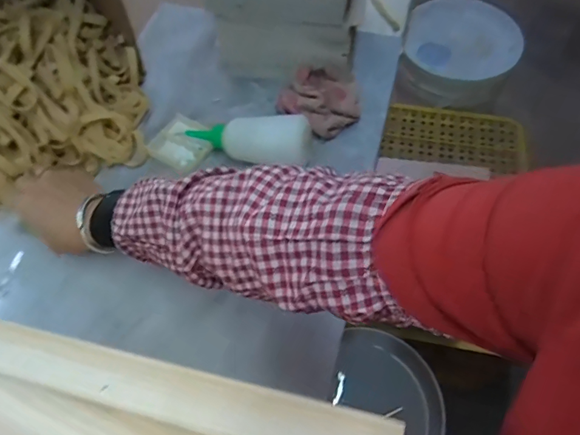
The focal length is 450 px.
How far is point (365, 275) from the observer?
0.834ft

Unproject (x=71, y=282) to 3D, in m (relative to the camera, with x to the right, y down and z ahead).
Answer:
(-0.237, 0.071, 0.484)

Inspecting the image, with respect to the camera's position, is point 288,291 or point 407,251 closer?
point 407,251

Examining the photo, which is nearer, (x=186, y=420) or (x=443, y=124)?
(x=186, y=420)

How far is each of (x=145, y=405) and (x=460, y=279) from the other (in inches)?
6.34

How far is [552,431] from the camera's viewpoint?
7.66 inches

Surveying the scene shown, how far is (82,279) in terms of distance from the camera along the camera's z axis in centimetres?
48.5

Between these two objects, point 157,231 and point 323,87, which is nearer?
point 157,231

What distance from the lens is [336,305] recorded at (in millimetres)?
269

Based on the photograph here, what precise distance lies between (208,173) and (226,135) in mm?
168

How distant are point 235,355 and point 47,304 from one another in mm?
206

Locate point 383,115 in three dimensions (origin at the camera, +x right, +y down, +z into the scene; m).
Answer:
(0.123, -0.134, 0.589)

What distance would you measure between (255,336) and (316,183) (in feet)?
0.746

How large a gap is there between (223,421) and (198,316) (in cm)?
27.2

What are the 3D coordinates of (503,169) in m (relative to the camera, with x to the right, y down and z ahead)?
(0.501, -0.113, 1.048)

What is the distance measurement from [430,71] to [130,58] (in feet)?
2.510

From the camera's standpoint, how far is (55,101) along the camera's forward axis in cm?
53.9

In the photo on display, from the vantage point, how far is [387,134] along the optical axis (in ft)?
3.610

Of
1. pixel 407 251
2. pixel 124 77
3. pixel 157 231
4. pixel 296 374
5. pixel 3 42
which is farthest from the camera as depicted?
pixel 124 77

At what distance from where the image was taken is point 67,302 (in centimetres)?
46.7

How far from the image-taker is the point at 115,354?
0.224 metres

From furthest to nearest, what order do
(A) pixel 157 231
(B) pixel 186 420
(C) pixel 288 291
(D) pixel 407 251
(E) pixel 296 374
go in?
(E) pixel 296 374
(A) pixel 157 231
(C) pixel 288 291
(D) pixel 407 251
(B) pixel 186 420

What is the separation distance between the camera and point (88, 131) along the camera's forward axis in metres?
0.561
